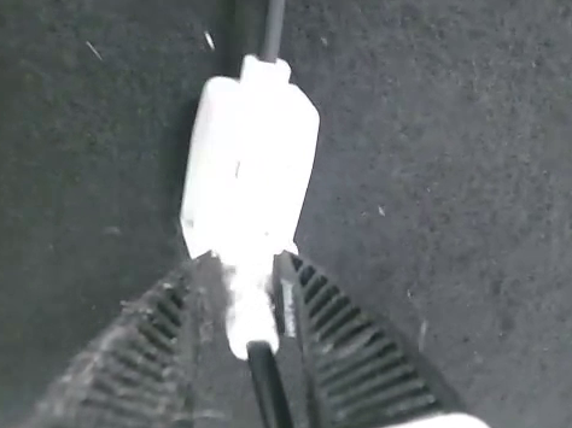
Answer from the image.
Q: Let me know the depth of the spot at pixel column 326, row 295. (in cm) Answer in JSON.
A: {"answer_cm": 11.1}
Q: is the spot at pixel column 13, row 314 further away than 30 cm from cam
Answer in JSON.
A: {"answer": false}
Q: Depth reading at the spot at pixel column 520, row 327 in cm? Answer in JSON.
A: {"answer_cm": 17.5}
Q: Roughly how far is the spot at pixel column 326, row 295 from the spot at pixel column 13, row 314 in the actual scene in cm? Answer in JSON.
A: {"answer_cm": 9.5}
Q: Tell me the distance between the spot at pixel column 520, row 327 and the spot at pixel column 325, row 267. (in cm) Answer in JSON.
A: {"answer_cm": 6.8}
